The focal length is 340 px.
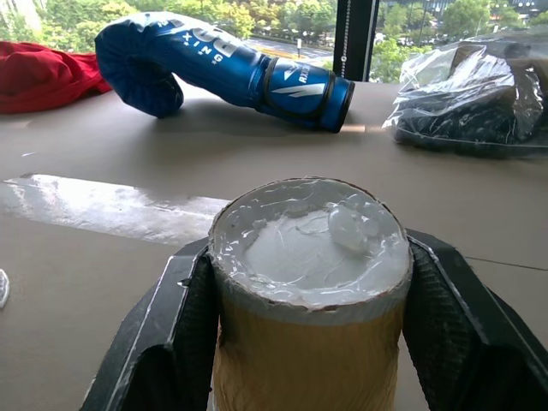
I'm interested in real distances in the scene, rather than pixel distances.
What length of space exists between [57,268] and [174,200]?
80 millimetres

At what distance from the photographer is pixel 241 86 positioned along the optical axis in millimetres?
331

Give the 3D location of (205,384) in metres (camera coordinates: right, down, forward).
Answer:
(-0.014, 0.041, 0.077)

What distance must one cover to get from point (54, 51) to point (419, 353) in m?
0.51

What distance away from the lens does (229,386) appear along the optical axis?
0.09m

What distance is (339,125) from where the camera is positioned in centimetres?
32.5

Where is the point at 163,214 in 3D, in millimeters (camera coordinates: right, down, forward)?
(-67, 5, 217)

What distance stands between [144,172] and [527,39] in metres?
0.34

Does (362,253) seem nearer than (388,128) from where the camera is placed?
Yes

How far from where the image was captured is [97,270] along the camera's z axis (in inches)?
6.86

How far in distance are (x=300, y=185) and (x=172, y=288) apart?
4.9 centimetres

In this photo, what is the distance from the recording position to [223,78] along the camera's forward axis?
328mm

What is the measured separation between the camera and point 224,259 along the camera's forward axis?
0.265 ft

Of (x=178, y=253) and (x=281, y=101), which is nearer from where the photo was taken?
(x=178, y=253)

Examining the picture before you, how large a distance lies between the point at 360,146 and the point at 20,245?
10.00 inches

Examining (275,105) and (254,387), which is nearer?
(254,387)

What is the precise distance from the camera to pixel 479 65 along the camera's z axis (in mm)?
299

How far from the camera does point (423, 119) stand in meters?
0.29

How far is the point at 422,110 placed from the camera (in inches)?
11.62

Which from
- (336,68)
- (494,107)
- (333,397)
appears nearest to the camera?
(333,397)

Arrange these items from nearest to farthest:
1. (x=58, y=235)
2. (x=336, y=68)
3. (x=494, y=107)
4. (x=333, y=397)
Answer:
1. (x=333, y=397)
2. (x=58, y=235)
3. (x=494, y=107)
4. (x=336, y=68)

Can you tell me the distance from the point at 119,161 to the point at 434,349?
28.6 centimetres

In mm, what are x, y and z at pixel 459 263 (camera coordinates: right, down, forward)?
(41, 12, 73)
